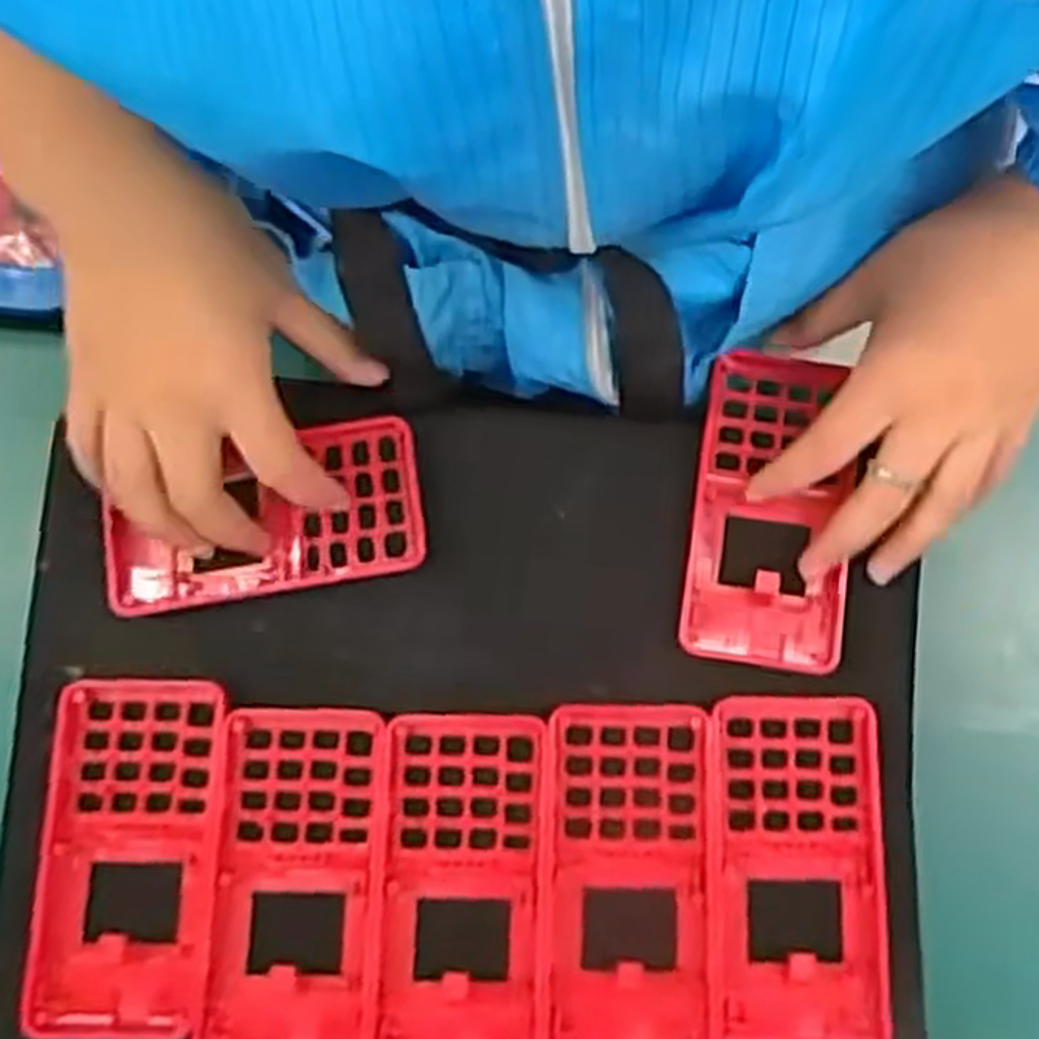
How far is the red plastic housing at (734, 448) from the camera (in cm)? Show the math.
Endpoints: (792, 354), (761, 668)
Physical size ≈ 12.6 cm
Apparent size = √((792 - 761)² + (668 - 354)²) = 316 px
Focal length ≈ 1140 px
Distance from the camera = focal length × physical size / apparent size = 1140 × 12.6 / 316 = 45.5 cm
